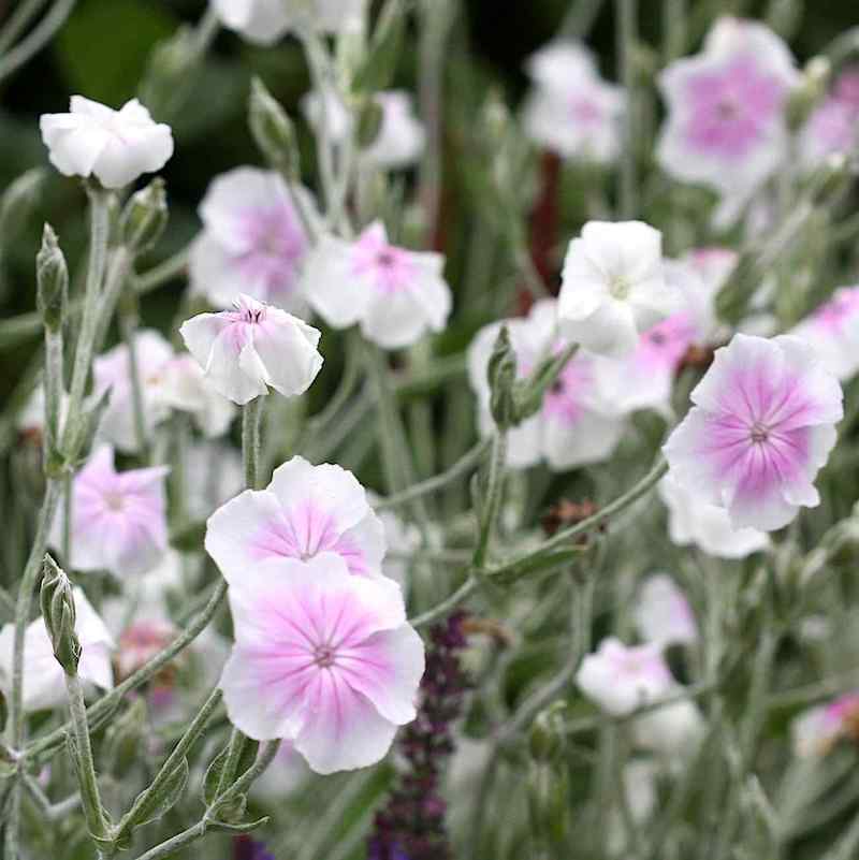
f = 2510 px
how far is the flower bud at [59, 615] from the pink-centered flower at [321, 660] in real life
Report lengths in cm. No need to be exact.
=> 4 centimeters.
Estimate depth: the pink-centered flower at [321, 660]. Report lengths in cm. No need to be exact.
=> 41 centimeters.
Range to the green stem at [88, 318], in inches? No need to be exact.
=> 18 inches.
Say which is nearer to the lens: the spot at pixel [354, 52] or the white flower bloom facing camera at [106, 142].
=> The white flower bloom facing camera at [106, 142].
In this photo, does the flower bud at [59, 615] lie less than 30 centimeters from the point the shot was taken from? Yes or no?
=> No.
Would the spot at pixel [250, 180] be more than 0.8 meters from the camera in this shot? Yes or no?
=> No.
